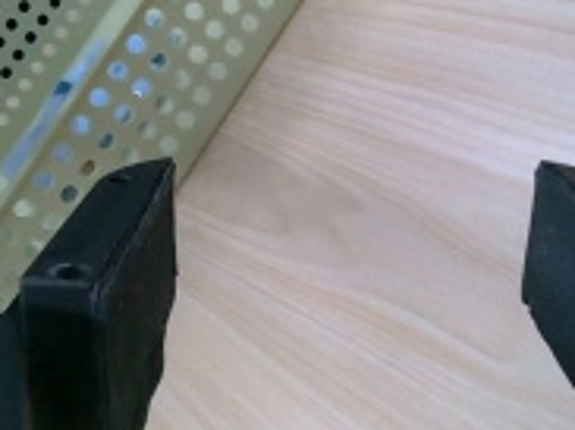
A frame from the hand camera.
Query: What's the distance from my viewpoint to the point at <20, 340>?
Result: about 6.8 cm
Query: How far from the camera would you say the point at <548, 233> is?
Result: about 9.5 cm
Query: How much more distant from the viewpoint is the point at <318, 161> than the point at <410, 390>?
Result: about 6.9 cm
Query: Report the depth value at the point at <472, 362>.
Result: about 23.0 cm
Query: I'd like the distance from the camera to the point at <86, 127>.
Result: about 31.1 cm
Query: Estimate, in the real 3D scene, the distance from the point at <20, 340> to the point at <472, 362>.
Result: about 18.7 cm
